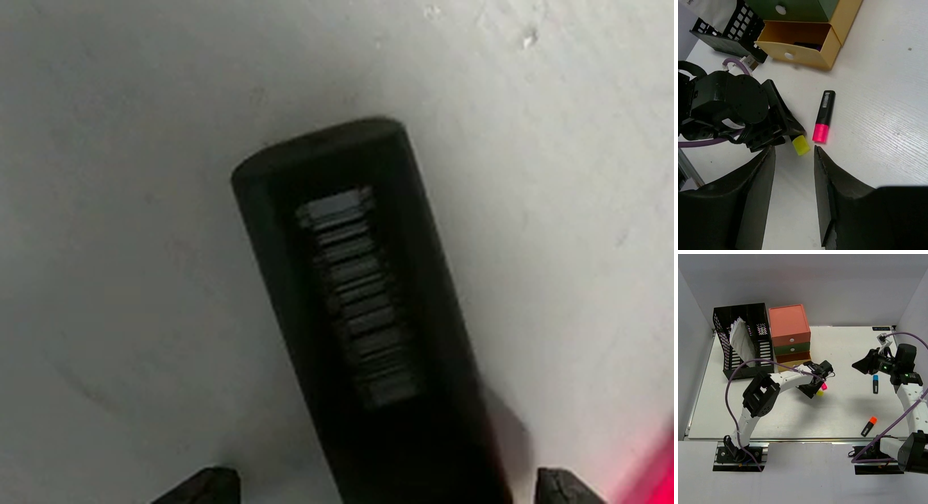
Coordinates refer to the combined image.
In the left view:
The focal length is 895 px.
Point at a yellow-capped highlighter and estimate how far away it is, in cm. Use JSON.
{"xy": [386, 377], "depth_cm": 13.0}
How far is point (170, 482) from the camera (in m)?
0.148
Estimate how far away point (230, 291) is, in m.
0.131
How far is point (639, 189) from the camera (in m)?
0.133
